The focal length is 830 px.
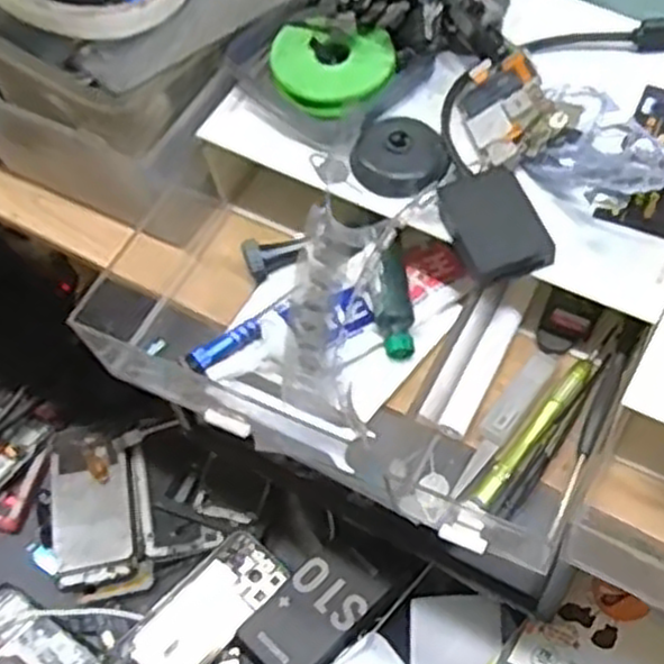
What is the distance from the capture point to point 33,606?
2.635 ft

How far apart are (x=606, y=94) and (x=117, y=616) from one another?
62.7cm

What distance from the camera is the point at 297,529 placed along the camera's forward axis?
0.82 m

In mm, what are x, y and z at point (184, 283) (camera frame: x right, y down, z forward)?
(-68, -20, 437)

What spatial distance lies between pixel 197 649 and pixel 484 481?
19.63 inches

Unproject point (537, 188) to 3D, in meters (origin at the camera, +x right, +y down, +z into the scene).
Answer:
(0.093, -0.062, 0.373)

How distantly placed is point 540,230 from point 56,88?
0.22 meters

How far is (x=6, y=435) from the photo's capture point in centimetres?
90.0

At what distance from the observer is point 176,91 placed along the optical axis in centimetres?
42.9

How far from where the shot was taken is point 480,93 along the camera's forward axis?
39.9 cm

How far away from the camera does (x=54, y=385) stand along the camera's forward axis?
2.995ft

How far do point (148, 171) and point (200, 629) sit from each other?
0.48 meters

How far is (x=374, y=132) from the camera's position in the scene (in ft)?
1.31

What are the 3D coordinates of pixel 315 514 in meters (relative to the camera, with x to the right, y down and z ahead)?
(-0.014, 0.182, 0.812)

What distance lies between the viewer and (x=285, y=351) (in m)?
0.37

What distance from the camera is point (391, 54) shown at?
16.15 inches
